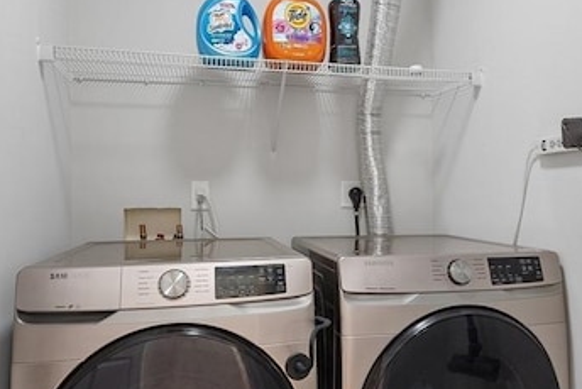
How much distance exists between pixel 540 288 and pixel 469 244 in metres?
0.34

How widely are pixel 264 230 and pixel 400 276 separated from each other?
0.90 m

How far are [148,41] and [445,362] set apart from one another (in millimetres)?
1639

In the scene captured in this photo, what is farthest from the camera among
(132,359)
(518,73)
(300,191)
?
(300,191)

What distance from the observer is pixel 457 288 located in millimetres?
1282

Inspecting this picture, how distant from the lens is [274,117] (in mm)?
2091

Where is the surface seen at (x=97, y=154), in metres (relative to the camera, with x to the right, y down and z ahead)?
(-0.76, -0.16, 1.96)

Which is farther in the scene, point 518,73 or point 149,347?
point 518,73

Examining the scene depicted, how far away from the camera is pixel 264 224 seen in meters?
2.08

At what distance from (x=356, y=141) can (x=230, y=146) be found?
1.82 feet

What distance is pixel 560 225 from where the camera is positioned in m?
1.38

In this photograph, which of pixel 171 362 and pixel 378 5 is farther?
pixel 378 5

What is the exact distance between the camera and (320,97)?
2.14m

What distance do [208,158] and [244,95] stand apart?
31 centimetres

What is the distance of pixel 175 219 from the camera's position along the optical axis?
1739 mm

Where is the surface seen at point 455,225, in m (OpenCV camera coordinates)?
(0.70, 0.13, 1.99)

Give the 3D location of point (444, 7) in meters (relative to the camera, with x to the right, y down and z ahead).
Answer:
(0.68, -0.83, 2.10)

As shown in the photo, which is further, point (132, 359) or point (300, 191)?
point (300, 191)

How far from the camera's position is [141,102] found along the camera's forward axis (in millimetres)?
1997

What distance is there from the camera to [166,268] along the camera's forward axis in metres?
1.19

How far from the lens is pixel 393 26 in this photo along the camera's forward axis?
6.13 feet

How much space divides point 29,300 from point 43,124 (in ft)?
2.20

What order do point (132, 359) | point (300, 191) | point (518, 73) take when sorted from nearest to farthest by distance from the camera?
point (132, 359), point (518, 73), point (300, 191)
